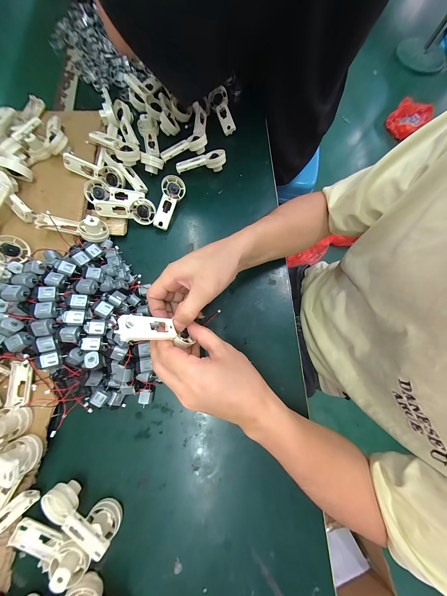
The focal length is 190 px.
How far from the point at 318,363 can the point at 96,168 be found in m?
0.54

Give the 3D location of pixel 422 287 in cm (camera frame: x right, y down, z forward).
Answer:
(20.0, -1.1, 19.4)

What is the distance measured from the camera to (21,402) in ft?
0.84

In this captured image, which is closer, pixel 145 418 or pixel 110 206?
pixel 145 418

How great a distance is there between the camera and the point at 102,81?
39.9 centimetres

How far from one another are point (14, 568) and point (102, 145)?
595 mm

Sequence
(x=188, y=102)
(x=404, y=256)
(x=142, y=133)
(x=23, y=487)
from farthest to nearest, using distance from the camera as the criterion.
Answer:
(x=142, y=133)
(x=188, y=102)
(x=23, y=487)
(x=404, y=256)

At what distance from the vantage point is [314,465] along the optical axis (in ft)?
0.66

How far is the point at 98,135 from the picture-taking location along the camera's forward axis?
331 mm

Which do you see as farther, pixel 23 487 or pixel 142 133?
pixel 142 133

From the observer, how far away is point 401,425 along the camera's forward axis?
0.23 m

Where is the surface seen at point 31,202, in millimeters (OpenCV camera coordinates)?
(-311, -155, 312)

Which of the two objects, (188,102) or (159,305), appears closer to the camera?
(159,305)

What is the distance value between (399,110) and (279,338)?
2.01 meters

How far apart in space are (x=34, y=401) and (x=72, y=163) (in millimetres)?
366

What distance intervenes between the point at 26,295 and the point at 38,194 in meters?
0.20

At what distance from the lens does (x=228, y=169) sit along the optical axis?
0.38m

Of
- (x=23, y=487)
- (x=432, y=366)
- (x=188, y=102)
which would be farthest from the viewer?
(x=188, y=102)

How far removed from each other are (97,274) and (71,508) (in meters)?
0.28

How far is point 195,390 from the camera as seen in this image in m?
0.17

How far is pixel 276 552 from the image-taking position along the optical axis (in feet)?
0.80

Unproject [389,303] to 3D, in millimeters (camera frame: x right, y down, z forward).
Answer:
(199, 7, 231)

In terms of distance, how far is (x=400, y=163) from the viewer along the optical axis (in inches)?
9.12
